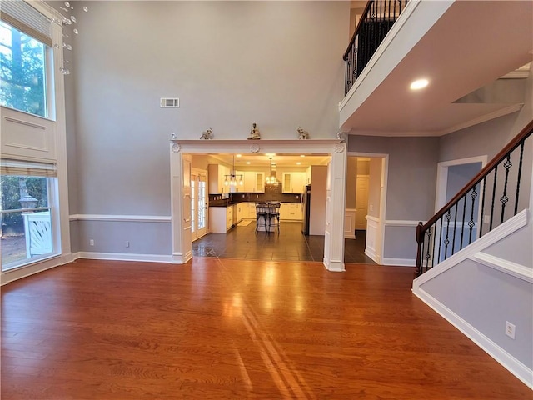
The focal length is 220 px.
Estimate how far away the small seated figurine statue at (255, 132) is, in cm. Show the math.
Edges: (254, 122), (254, 139)
Actual size ≈ 32.4 cm
Apparent size = 139 − 122 = 17 px
Depth = focal length × actual size / apparent size = 220 × 32.4 / 17 = 419.3 cm
